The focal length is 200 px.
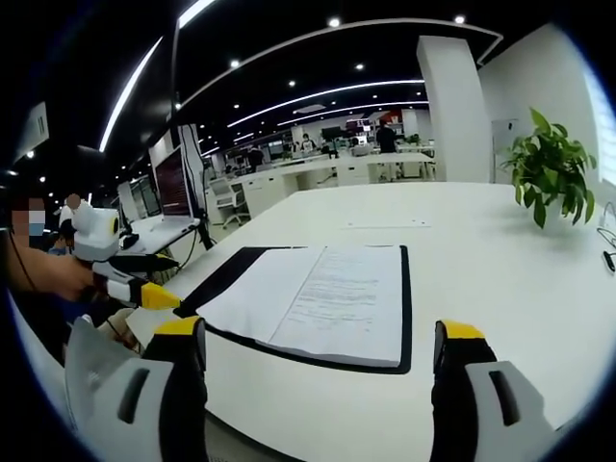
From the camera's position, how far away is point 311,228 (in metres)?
0.665

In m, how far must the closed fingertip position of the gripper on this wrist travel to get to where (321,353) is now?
0.143

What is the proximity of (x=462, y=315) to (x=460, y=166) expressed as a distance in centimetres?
270.8

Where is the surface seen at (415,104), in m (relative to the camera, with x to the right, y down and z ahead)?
(3.318, -4.406, 5.151)

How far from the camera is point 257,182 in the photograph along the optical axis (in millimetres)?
2821

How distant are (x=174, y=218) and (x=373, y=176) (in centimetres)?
264.1

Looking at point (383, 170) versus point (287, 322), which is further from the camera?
point (383, 170)

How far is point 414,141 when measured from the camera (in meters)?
4.769

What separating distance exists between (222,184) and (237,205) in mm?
463

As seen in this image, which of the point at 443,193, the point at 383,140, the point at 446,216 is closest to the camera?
the point at 446,216

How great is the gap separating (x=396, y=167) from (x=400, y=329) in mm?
5000

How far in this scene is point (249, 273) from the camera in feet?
1.550

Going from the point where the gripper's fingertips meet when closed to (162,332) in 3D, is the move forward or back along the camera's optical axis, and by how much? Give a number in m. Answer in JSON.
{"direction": "back", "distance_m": 0.056}

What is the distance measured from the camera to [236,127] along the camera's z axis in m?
5.268

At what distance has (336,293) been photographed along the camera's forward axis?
0.345m

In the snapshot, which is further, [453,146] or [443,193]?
[453,146]

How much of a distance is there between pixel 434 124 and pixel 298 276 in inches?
120.59

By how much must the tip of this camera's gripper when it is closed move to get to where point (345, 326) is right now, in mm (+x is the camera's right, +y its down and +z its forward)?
(38, 69, 145)

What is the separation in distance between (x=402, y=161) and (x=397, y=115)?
491.5 centimetres

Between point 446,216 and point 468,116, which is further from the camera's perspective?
point 468,116

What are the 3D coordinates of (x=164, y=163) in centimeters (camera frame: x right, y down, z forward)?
(-56.1, -27.0, 56.1)

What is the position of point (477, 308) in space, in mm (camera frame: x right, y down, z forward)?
(258, 115, 233)

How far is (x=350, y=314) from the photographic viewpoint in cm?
29.2

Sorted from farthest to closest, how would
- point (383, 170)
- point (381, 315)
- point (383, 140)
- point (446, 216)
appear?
point (383, 170) > point (383, 140) > point (446, 216) > point (381, 315)

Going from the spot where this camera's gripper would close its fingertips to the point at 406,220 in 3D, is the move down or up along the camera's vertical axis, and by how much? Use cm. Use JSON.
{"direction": "up", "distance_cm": 10.9}

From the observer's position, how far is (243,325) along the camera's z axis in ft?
1.007

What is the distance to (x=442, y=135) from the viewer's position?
6.709 ft
